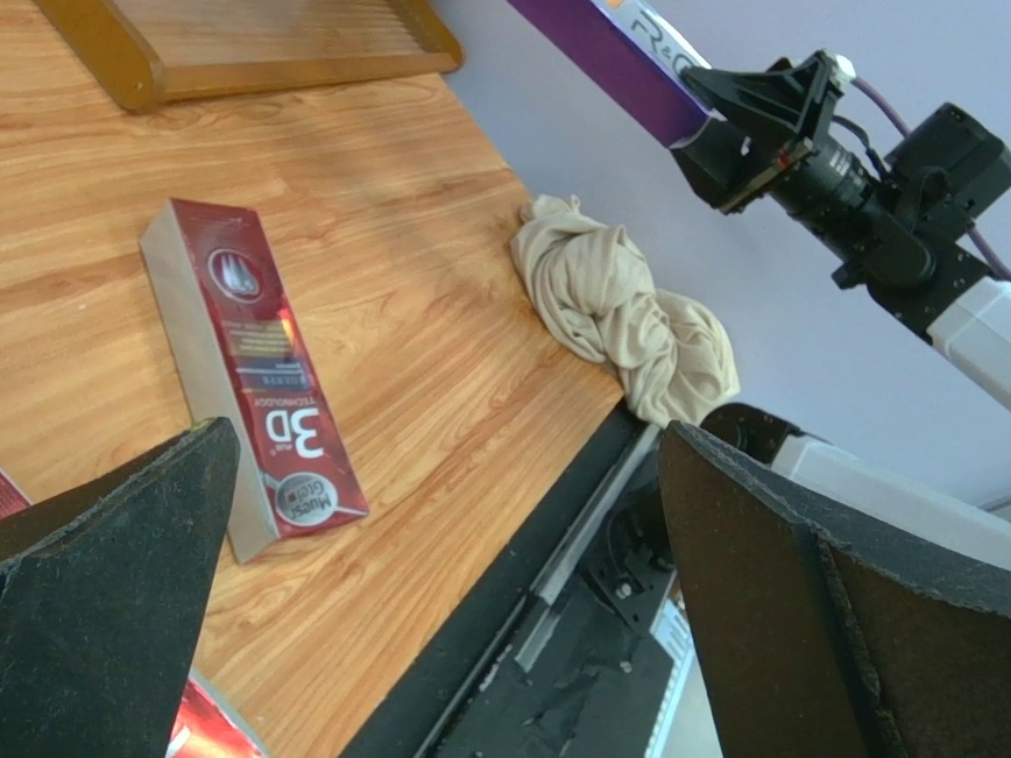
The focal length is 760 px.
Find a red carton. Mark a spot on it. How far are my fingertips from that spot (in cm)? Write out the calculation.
Where the fingertips would meet: pixel (447, 443), depth ~ 14.9 cm
Red carton: pixel (251, 383), depth ~ 37.7 cm
Forward = object depth - fingertip depth = 37.7 - 14.9 = 22.8 cm
Right of the fingertips ~ -9.9 cm
Down from the fingertips ~ 0.0 cm
Straight-line distance = sqrt(forward**2 + right**2 + down**2) = sqrt(22.8**2 + (-9.9)**2 + 0.0**2) = 24.9 cm
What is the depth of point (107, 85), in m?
0.47
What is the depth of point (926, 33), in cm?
67.0
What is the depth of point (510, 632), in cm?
46.9
